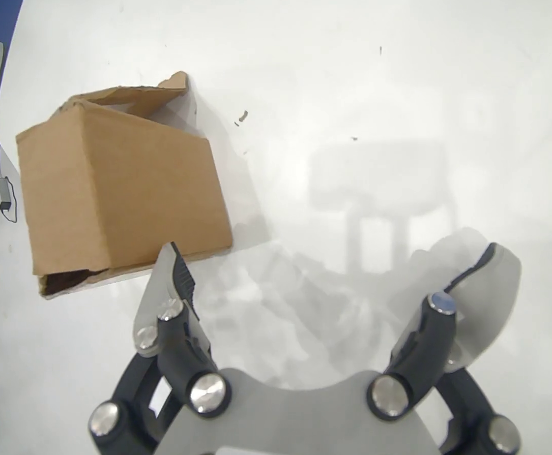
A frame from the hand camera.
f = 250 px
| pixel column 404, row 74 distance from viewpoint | 4 in |
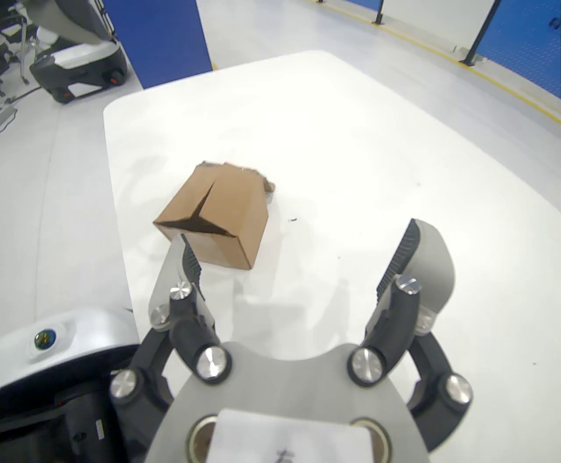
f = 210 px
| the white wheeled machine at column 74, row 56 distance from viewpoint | 50 in |
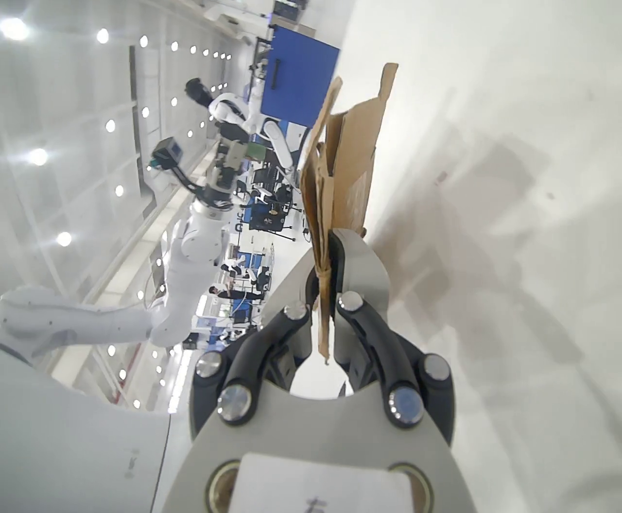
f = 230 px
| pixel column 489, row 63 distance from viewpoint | 6 in |
